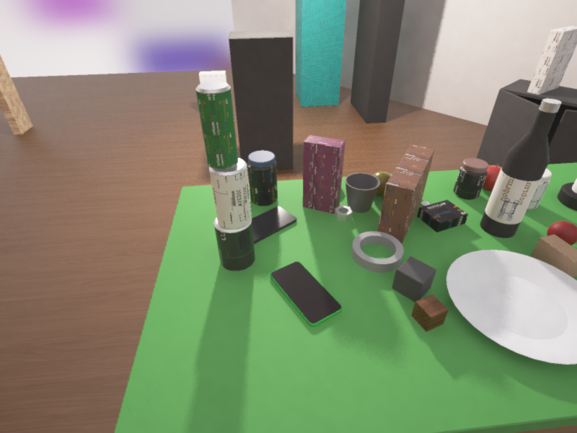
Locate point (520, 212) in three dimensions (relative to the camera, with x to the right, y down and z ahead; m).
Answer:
(0.505, -0.009, 0.760)

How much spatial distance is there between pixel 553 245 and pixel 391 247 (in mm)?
313

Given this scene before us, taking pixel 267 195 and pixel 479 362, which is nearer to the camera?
pixel 479 362

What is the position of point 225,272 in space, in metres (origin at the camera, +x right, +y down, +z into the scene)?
(-0.130, 0.116, 0.722)

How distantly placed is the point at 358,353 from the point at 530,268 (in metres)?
0.414

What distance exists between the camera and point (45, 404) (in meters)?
1.165

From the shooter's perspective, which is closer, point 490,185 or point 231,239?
point 231,239

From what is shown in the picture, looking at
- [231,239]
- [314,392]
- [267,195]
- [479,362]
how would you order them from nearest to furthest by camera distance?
[314,392], [479,362], [231,239], [267,195]

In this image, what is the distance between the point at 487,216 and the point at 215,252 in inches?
24.70

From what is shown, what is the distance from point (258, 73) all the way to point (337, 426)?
1972 mm

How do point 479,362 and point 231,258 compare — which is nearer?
point 479,362

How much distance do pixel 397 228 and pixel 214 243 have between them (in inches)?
16.14

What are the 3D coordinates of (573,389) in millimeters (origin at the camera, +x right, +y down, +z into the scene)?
(423, 256, 518)

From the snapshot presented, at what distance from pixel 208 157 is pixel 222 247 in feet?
0.629

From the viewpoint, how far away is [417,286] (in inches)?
24.80

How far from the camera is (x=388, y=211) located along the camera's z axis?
0.750m

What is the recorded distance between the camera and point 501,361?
55.5cm

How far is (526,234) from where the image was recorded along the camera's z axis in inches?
31.89

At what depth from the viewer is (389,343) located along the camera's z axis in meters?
0.583

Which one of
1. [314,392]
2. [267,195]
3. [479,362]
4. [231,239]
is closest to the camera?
[314,392]

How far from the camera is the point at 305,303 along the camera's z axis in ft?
2.111

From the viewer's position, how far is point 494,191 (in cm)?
77.8

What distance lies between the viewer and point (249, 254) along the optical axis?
0.711 metres
